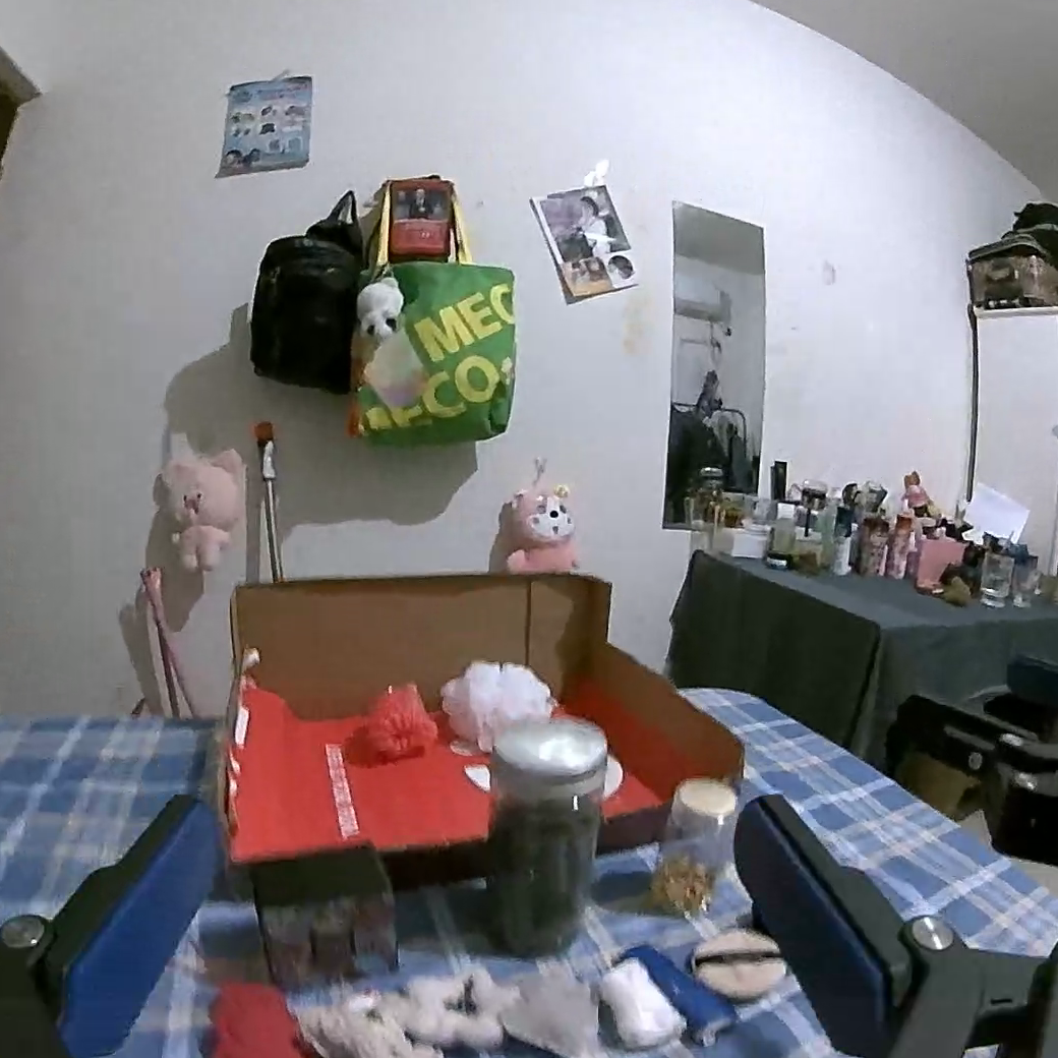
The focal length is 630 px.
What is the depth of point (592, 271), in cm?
129.8
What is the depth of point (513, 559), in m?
1.367
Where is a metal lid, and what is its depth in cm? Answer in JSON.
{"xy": [550, 745], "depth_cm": 29.5}
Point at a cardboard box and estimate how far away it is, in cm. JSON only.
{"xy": [668, 720], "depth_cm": 50.5}
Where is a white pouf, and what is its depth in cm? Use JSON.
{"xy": [503, 697], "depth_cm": 53.3}
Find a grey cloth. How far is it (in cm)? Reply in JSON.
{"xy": [556, 1015], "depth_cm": 24.7}
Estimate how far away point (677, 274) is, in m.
1.331
